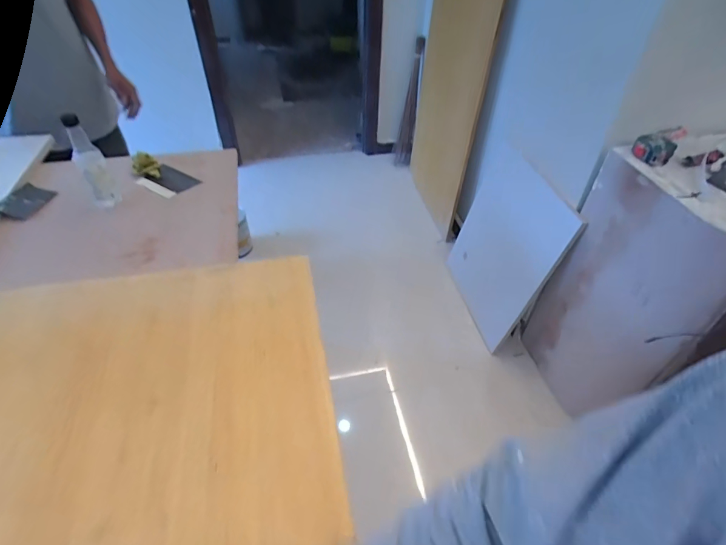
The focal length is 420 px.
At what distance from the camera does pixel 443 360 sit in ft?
5.78

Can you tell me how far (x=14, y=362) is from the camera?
65.3 cm

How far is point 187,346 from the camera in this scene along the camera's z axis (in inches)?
27.36

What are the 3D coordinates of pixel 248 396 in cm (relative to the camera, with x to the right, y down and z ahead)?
(-17.4, 18.9, 63.8)

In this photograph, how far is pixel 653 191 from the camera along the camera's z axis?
37.76 inches

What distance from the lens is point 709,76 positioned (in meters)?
1.01

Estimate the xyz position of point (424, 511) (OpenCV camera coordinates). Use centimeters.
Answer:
(5.4, 21.1, 36.8)

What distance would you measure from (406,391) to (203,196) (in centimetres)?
122.9

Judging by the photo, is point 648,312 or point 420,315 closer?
point 648,312

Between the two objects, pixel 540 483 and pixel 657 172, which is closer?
pixel 540 483

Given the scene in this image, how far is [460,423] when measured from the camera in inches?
71.43

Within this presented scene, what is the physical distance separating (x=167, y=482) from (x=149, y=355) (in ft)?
0.69

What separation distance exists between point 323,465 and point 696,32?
1.09 metres

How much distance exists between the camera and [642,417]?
0.782 ft

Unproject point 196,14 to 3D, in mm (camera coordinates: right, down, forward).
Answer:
(-890, -1383, 2242)

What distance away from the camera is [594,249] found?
4.164 ft

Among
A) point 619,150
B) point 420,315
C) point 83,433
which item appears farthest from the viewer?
point 420,315

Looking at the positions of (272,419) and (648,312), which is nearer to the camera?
(272,419)

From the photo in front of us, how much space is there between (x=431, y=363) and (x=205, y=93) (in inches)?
73.89

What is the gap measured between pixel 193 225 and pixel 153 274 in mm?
213

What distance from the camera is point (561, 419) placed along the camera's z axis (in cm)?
167.0

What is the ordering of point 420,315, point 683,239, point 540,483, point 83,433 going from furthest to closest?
point 420,315 > point 683,239 > point 83,433 > point 540,483

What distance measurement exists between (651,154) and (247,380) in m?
1.09
